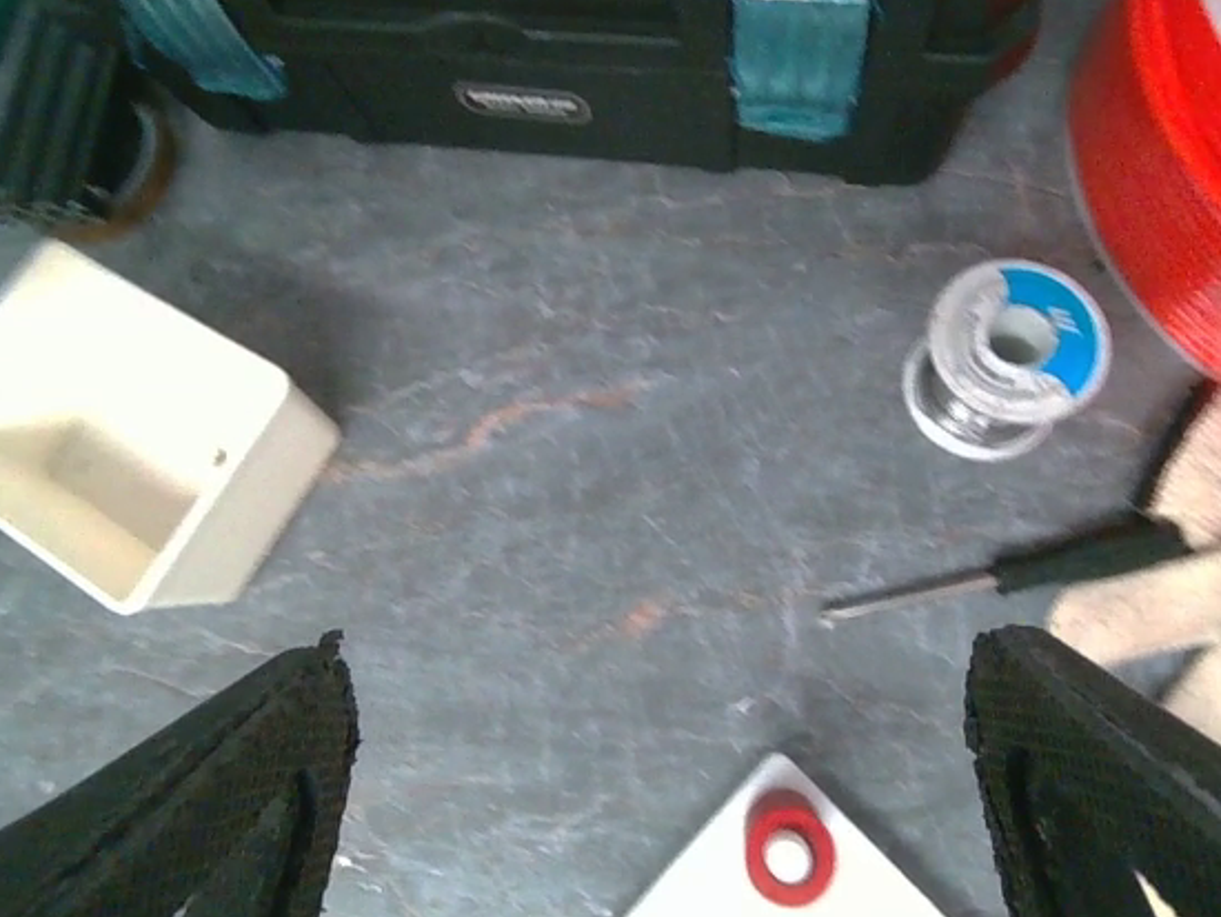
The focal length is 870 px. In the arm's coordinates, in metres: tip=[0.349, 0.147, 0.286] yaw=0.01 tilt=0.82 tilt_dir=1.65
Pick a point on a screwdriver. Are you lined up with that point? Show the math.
Screwdriver: pixel (1135, 542)
Going straight down, the gripper lands at: (694, 692)
Error right in the picture ≈ 0.175 m
Error up in the picture ≈ 0.055 m
Picture right, in the arm's axes = (cos(yaw), sin(yaw)) = (cos(0.01), sin(0.01)) = (1.000, 0.010)
Picture up, in the arm's axes = (-sin(yaw), cos(yaw)) = (-0.010, 1.000)
Move = error right * picture right + error up * picture up = 0.175 * (1.000, 0.010) + 0.055 * (-0.010, 1.000) = (0.174, 0.057) m
Target = tip + move = (0.349, 0.147) + (0.174, 0.057) = (0.523, 0.204) m
Length of the move = sqrt(0.174^2 + 0.057^2) = 0.183 m
Lined up (within 0.02 m)? 0.183 >= 0.02, so no
